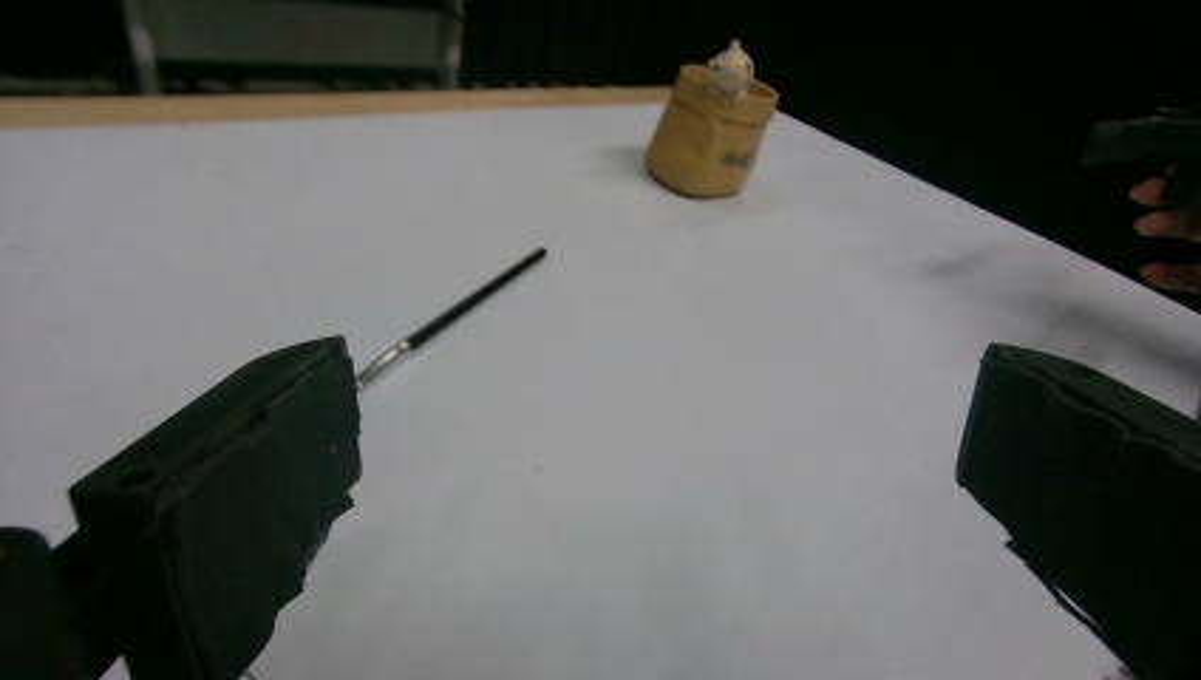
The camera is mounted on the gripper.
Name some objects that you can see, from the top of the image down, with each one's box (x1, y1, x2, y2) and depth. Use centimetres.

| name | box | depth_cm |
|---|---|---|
| small white figurine | [708, 40, 753, 99] | 39.8 |
| brown pot | [646, 65, 779, 198] | 43.2 |

